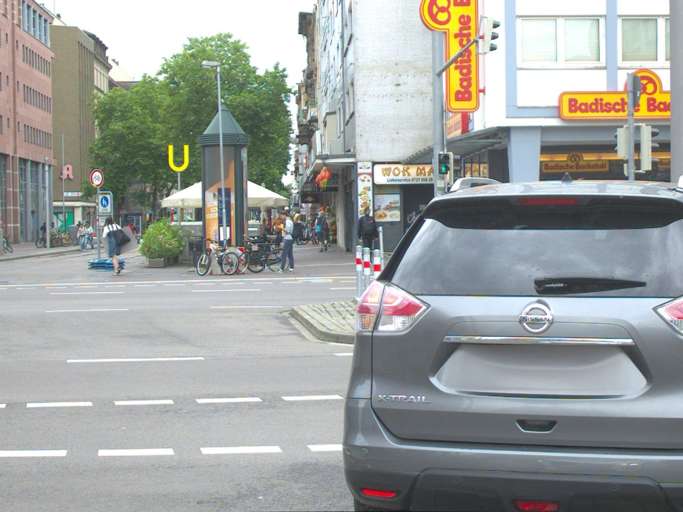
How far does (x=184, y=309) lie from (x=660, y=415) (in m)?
21.4

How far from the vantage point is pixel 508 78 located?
3881 centimetres

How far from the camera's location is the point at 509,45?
3846 centimetres

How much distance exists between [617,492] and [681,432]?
31cm

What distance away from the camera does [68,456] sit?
9.50 meters

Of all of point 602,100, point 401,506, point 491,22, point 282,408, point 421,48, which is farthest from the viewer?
point 421,48

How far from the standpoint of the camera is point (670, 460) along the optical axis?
525 centimetres

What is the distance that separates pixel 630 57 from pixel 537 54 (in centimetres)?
247

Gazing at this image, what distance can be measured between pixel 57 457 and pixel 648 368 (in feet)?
17.1

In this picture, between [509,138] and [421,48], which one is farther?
[421,48]

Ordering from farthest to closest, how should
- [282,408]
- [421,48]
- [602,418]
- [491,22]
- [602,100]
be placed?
1. [421,48]
2. [491,22]
3. [602,100]
4. [282,408]
5. [602,418]

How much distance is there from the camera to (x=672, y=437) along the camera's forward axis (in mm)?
5241

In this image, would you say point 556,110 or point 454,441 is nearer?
point 454,441

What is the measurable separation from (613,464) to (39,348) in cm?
1362

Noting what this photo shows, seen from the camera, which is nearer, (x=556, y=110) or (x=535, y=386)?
(x=535, y=386)

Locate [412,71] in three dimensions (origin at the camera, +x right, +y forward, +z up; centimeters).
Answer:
(257, 5269, 659)

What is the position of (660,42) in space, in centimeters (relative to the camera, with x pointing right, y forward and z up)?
(846, 3872, 564)

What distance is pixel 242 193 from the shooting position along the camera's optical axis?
45.2m

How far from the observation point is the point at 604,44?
38681mm

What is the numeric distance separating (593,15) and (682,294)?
112 ft

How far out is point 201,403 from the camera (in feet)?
40.5

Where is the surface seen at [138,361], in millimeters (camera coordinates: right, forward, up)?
(-2257, 16313, -1163)

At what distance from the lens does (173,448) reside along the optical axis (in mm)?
9811
